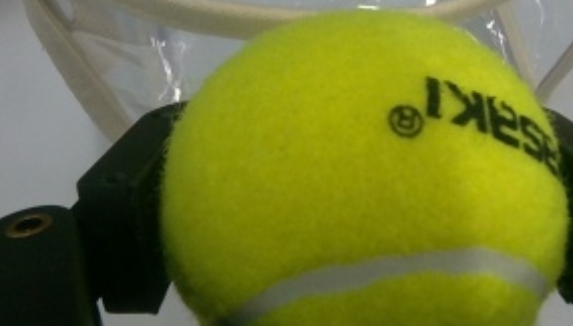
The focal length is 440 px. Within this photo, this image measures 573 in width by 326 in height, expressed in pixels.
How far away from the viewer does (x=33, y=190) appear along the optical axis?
0.996 feet

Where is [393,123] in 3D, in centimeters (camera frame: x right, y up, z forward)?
(1.5, 0.5, 5.9)

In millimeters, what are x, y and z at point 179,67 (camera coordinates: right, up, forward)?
(-74, 67, 309)

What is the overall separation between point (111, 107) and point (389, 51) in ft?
0.378

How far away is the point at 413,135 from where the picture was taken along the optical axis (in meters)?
0.059

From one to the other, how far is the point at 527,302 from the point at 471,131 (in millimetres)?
27

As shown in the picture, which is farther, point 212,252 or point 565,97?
point 565,97

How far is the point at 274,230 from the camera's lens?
0.060 metres

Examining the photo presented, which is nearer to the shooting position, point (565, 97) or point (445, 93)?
point (445, 93)

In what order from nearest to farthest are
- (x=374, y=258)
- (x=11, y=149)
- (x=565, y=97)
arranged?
(x=374, y=258), (x=565, y=97), (x=11, y=149)

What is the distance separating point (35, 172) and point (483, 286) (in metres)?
0.316

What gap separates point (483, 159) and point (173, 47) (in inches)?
11.28

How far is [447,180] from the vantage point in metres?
0.058

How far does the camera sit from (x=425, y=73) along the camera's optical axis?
0.208 ft

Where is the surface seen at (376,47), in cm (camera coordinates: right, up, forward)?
(1.4, 1.8, 6.6)

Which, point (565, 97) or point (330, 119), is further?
point (565, 97)

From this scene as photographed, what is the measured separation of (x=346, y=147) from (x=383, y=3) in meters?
0.271

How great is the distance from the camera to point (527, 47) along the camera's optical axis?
0.280 metres

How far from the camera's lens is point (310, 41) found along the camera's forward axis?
0.069 m

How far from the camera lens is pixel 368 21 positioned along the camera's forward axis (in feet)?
0.236

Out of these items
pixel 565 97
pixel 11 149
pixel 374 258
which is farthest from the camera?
pixel 11 149

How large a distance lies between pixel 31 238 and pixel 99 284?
1.5cm

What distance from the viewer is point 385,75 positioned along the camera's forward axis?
0.206 feet
